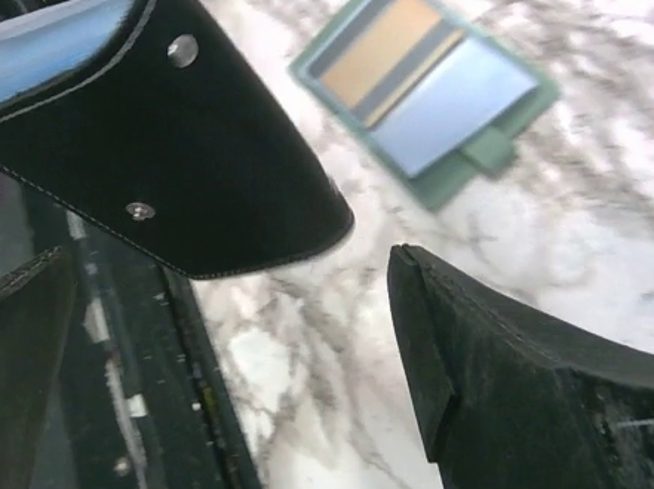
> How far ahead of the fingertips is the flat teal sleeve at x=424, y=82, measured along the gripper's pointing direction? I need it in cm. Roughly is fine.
21 centimeters.
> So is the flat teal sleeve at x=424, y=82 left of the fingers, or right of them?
Right.
